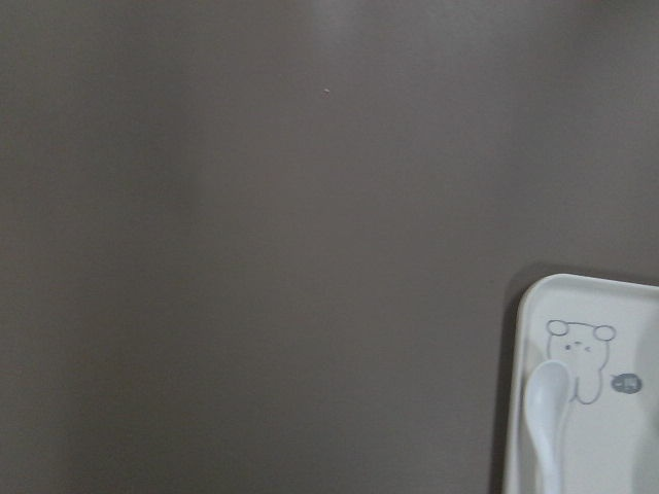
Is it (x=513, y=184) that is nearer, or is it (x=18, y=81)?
(x=18, y=81)

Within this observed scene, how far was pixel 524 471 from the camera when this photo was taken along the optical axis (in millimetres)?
335

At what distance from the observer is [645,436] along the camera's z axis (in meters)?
0.35

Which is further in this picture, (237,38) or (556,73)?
(556,73)

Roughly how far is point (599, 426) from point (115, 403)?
13.30 inches

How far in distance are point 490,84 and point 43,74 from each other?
0.31 m

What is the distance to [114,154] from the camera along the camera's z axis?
1.056ft

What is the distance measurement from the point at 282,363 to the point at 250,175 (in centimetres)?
13.3

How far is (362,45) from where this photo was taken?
34.8 centimetres

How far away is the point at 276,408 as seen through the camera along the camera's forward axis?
1.089ft

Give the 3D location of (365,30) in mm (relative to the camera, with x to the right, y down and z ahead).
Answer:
(25, -160, 348)

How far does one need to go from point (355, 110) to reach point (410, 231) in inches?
3.77

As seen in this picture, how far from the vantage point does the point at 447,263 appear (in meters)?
0.35

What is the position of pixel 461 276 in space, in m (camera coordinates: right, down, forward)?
(0.097, 0.020, 0.353)

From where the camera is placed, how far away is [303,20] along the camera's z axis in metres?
0.34

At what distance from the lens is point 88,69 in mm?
321

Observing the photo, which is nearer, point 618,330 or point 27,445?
point 27,445

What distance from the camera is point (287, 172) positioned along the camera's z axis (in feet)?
1.11

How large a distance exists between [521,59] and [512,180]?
94 mm

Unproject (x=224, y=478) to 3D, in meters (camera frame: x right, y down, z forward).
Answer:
(-0.071, 0.155, 0.325)

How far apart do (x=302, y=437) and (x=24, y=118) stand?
284 mm
